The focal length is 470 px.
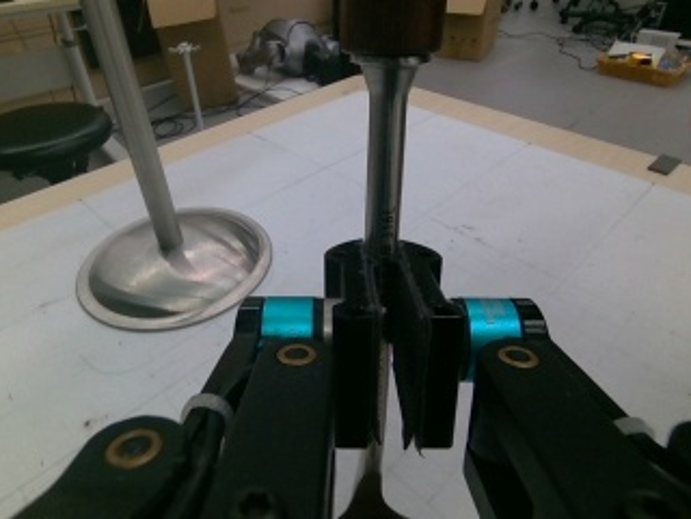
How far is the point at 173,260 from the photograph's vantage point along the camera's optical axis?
35.2 cm

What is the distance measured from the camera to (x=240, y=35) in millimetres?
2576

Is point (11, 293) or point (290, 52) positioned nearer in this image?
point (11, 293)

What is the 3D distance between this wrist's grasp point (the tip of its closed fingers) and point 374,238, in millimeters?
24

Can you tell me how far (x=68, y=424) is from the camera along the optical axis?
0.844 ft

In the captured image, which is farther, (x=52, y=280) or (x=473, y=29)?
(x=473, y=29)

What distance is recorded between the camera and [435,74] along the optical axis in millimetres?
2642

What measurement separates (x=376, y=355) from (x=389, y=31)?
0.182ft

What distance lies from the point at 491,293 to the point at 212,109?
2.192 metres

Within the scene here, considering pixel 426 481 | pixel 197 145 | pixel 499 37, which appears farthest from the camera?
pixel 499 37

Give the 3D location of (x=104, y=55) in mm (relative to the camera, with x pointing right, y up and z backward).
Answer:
(-138, 117, -264)

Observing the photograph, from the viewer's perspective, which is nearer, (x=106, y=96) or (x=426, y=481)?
(x=426, y=481)

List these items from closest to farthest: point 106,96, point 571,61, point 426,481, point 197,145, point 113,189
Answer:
point 426,481 → point 113,189 → point 197,145 → point 106,96 → point 571,61

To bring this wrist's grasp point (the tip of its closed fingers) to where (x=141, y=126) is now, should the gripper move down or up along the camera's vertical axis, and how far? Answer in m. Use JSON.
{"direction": "up", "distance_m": 0.092}

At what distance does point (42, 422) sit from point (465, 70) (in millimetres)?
2839

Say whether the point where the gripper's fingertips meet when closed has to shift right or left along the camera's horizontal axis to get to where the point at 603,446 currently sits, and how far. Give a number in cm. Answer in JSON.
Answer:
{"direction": "right", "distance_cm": 2.3}

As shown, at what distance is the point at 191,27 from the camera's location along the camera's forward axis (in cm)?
203.0

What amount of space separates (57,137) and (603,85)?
252.6 cm

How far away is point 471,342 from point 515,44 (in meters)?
3.490

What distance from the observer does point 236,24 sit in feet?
8.274

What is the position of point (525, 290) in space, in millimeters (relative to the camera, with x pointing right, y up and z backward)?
(129, -23, -340)

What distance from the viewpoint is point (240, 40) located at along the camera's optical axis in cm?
258.5

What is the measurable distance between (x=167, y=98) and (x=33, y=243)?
2246 millimetres

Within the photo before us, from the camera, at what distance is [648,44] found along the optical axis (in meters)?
2.624

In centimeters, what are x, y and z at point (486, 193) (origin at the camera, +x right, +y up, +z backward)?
(13.3, 6.2, -44.5)

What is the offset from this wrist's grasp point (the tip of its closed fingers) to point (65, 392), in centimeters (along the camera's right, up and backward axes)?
(-17.4, -7.2, -16.0)

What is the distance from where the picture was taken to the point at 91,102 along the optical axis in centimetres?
180.4
